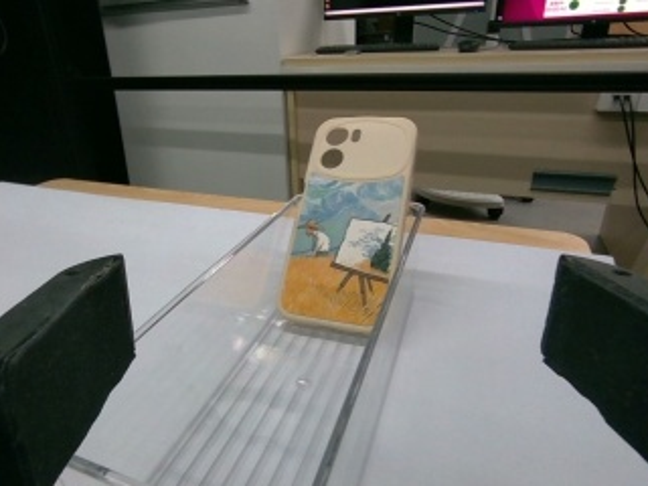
The direct distance between the cream phone case at (351,223) and the spot at (310,187) works out to 0.05 metres.
Out of the spot at (535,416) and the cream phone case at (351,223), the one further from the camera is the cream phone case at (351,223).
The camera is separated from the spot at (310,187) by 0.34 metres.
Going straight from the spot at (527,375) to the spot at (65,37) covers 1.70 metres.
The spot at (146,57) is at a depth of 1.61 metres.
The spot at (65,37) lies at roughly 1.41 metres from the camera.
Comparing the spot at (634,369) and the spot at (142,231), the smaller distance from the camera belongs to the spot at (634,369).
Measured from the camera, the spot at (527,375) is 0.26 metres away.
